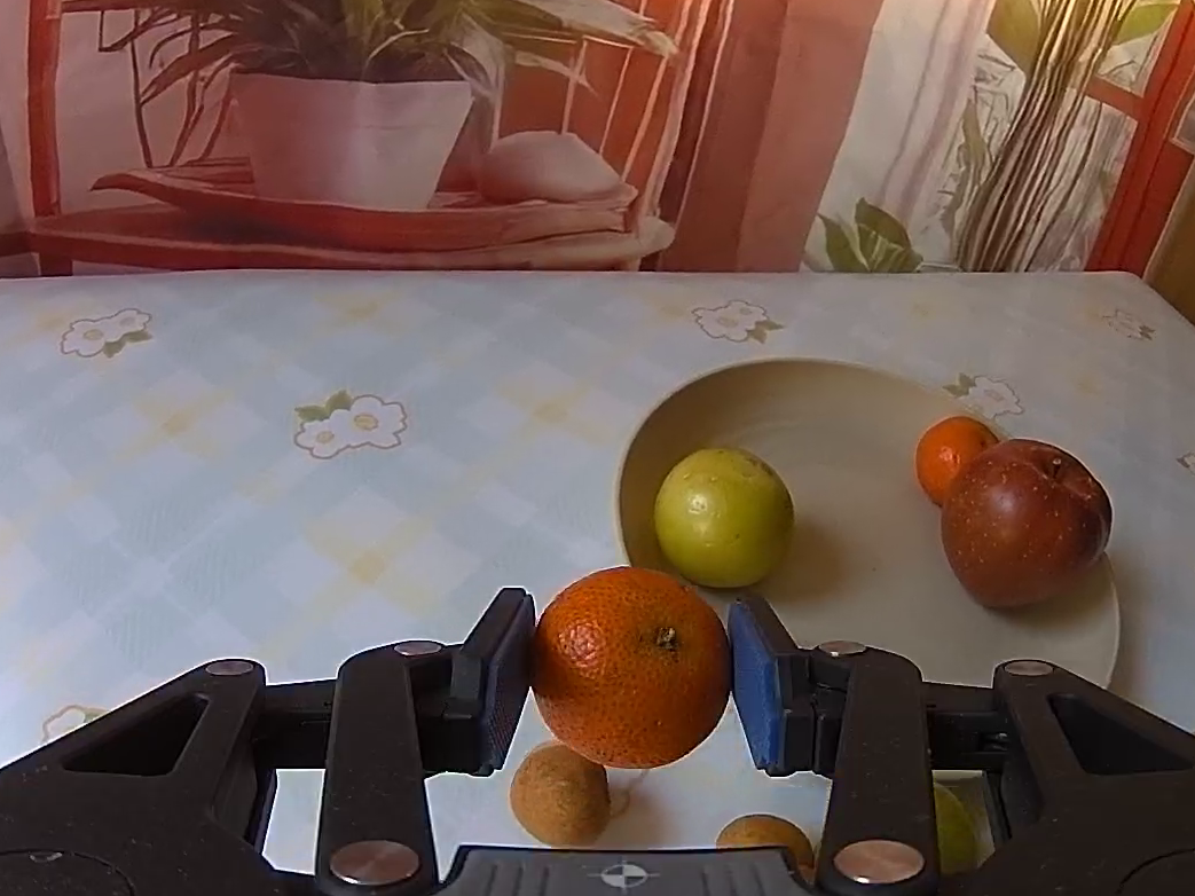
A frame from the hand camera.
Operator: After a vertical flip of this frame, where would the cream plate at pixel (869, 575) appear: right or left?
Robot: right
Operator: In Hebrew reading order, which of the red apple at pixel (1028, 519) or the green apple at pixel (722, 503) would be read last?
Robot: the green apple
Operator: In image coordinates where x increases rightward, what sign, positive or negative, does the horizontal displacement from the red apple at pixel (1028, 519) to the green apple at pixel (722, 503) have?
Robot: negative
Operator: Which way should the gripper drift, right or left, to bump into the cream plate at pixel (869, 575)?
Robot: right
